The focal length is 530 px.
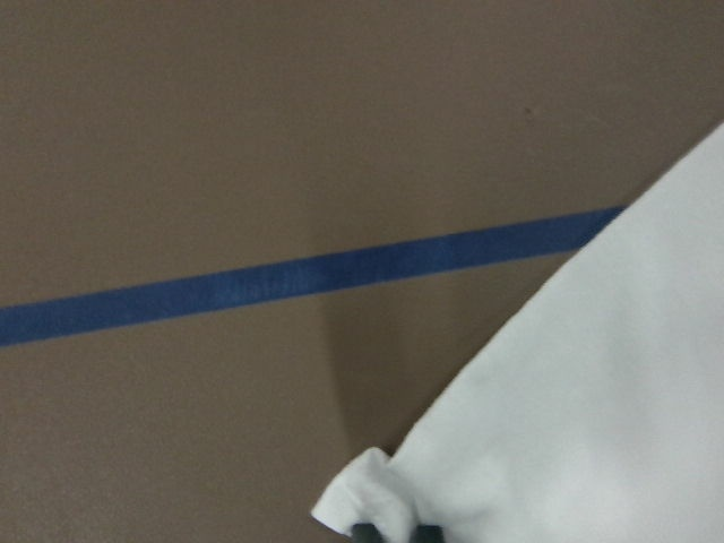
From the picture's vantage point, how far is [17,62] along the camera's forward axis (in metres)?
0.130

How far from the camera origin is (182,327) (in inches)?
5.54

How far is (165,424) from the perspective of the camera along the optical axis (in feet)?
0.471

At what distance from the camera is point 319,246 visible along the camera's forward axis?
0.141 m

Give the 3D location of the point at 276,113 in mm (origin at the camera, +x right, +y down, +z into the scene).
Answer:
(-22, -42, 136)

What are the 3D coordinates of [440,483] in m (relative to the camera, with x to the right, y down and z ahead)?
(0.022, 0.059, 0.148)

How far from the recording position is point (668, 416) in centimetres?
15.1

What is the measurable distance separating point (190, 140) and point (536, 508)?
0.140 metres

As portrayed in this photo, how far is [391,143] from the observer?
0.457ft

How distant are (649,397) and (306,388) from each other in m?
0.098

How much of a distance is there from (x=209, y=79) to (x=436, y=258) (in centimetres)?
7.5

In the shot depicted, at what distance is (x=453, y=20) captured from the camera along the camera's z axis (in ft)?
0.448

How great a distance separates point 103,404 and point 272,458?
4.8 cm

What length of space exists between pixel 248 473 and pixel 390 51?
0.120 metres

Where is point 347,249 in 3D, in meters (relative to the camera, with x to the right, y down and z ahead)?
(-0.004, -0.007, 0.142)

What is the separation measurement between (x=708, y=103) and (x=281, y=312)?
0.131 meters

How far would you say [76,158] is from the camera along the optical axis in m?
0.133

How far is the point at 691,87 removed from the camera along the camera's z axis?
14.4 cm
